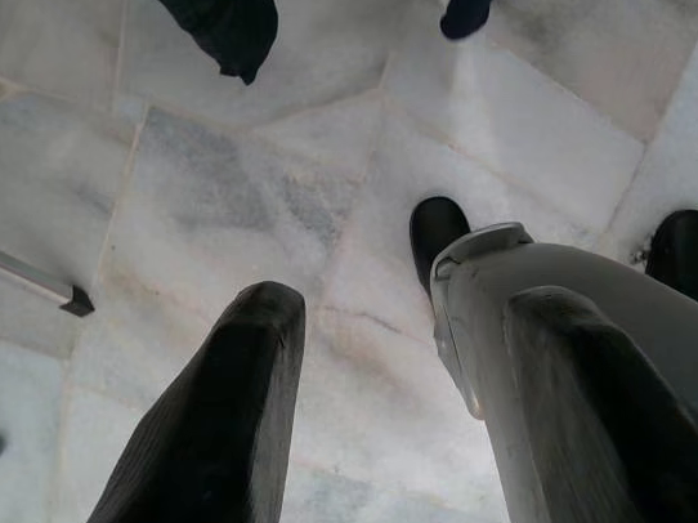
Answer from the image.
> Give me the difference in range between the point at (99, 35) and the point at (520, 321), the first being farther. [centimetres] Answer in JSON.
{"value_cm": 49.7}
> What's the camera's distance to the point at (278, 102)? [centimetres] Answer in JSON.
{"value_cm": 58.3}
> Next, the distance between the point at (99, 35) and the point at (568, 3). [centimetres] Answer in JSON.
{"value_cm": 51.4}
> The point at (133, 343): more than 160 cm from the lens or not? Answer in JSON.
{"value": false}
